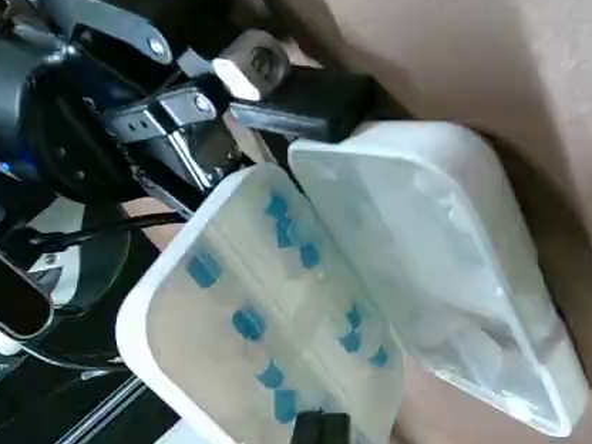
1. Compute the depth of the spot at pixel <485, 272> in camera coordinates. Report lengths in mm. A rough figure will do. Leave out the unit.
128
2. Compute the depth of the spot at pixel <410, 291> in camera coordinates. Report lengths in mm. A rough figure will do. Leave out the unit.
173
3. Compute the depth of the spot at pixel <500, 60> in camera coordinates. Report lengths in mm. A rough figure will do. Leave out the unit.
105
4. Compute the depth of the spot at pixel <236, 88> in camera coordinates. Report lengths in mm. A rough figure will do. Leave out the unit.
154
5. Compute the depth of the spot at pixel <258, 168> in camera coordinates. Report lengths in mm. A rough figure will do. Leave out the unit.
179
